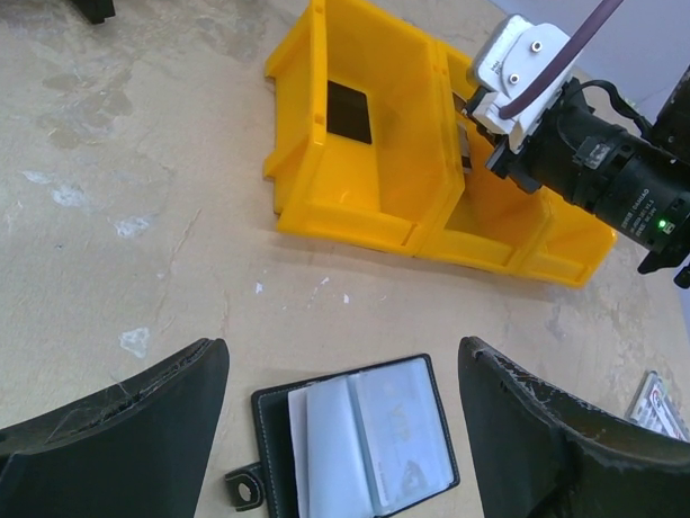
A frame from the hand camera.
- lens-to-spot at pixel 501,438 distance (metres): 0.102
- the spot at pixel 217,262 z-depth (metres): 0.319
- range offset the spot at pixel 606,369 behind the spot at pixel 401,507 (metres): 0.215
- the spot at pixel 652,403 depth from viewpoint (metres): 0.563
